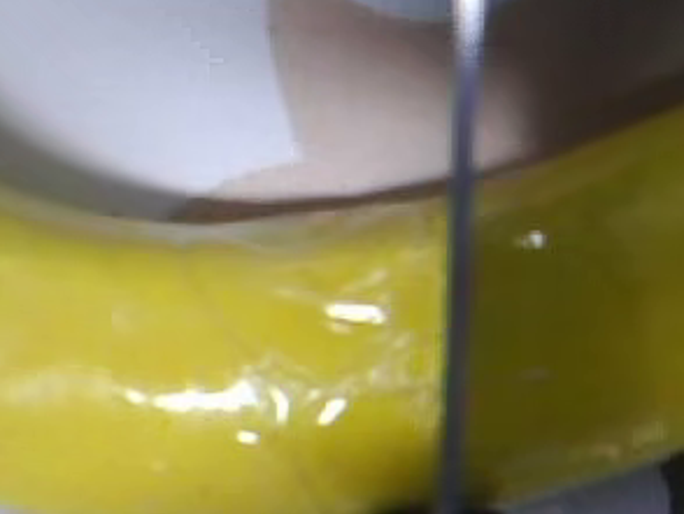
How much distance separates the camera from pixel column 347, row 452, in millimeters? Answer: 112 mm.
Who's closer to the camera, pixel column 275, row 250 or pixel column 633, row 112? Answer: Pixel column 275, row 250.
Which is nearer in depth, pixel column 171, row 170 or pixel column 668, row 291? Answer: Pixel column 668, row 291.
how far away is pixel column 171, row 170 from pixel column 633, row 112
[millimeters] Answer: 58 mm.
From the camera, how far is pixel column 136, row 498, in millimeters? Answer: 116 mm.
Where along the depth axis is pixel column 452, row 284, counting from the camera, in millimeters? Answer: 109 mm.
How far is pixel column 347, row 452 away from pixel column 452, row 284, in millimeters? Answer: 20 mm.
